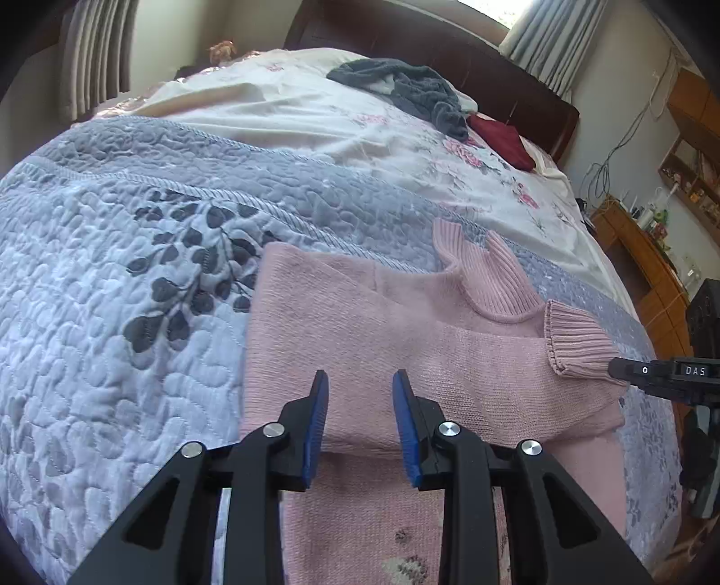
What depth does the camera see the dark red cloth at <502, 140> at in millimeters? No need to be exact. 910 mm.
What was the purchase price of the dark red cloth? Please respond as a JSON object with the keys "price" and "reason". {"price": null, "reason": "The price cannot be determined from the photo."}
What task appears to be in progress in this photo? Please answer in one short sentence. A pink knitted garment appears to be being folded with grippers.
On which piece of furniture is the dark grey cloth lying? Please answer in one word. Bed
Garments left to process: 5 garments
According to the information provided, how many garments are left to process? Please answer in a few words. 5 garments
How far off is the grey garment at <405, 90> from whoever took this picture in millimeters? No need to be exact. 750 mm.
